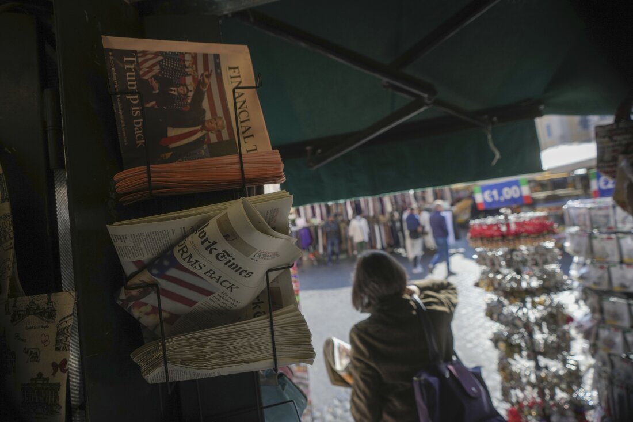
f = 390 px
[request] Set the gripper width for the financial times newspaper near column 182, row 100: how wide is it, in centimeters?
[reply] I'd say 29.6 centimeters.
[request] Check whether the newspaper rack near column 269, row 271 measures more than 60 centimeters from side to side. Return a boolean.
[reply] False
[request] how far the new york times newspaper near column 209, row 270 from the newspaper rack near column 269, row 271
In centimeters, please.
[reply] Close to 10.3 centimeters.
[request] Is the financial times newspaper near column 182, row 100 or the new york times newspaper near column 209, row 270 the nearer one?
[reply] The new york times newspaper is nearer the lens.
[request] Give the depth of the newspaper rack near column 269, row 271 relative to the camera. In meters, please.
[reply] Roughly 0.668 meters.
